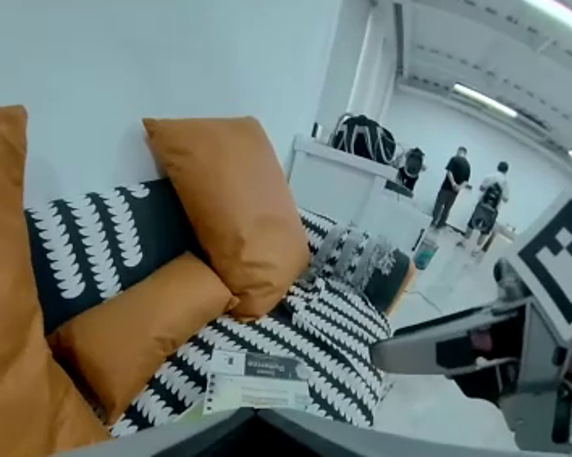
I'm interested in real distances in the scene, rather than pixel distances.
Prompt: Report the point-to-point distance between the spot at pixel (451, 217) and the spot at pixel (346, 167). Answer in a sentence.
Response: The spot at pixel (451, 217) and the spot at pixel (346, 167) are 5.0m apart.

Prompt: At what distance from the camera does the spot at pixel (70, 394) appear? Answer in a sentence.
Response: Seen from the camera, the spot at pixel (70, 394) lies at a depth of 0.2m.

Prompt: how far between the spot at pixel (414, 144) and the spot at pixel (70, 394)
Answer in a sentence.
Response: The distance from the spot at pixel (414, 144) to the spot at pixel (70, 394) is 5.9m.

Prompt: From this vantage point, how far off is the spot at pixel (357, 73)? Answer in a sentence.
Response: In this image, the depth of the spot at pixel (357, 73) is roughly 2.7m.

Prompt: Tell me how far into the scene the spot at pixel (97, 251) sits, measured from the camera. Answer in a sentence.
Response: The distance from the camera to the spot at pixel (97, 251) is 0.4m.

Prompt: When you look at this photo, can you tell me which of the two, the spot at pixel (414, 144) or the spot at pixel (362, 349), is positioned farther away from the camera that took it? Answer in a sentence.
Response: Ranking the spot at pixel (414, 144) and the spot at pixel (362, 349) by depth, the farther comes out as the spot at pixel (414, 144).

